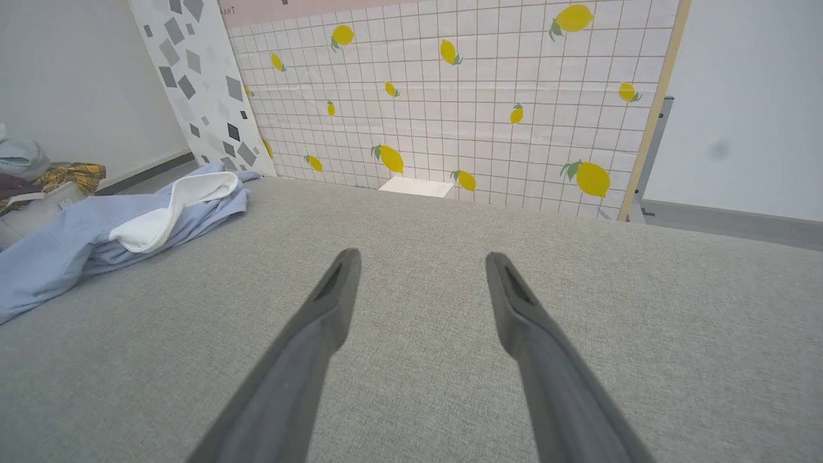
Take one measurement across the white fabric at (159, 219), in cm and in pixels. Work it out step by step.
Physical size ≈ 15.1 cm
Edge pixels: (124, 246), (223, 171)
Size in pixels = √((223 − 124)² + (246 − 171)²) = 124 px
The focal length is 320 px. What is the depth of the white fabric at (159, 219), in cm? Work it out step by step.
Distance = focal length × physical size ÷ size in pixels = 320 × 15.1 ÷ 124 = 39.0 cm
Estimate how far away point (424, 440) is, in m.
0.186
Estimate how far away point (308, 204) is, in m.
0.464
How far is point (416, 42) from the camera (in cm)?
81.6
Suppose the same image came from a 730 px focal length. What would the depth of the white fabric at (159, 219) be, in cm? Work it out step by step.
Distance = focal length × physical size ÷ size in pixels = 730 × 15.1 ÷ 124 = 88.9 cm
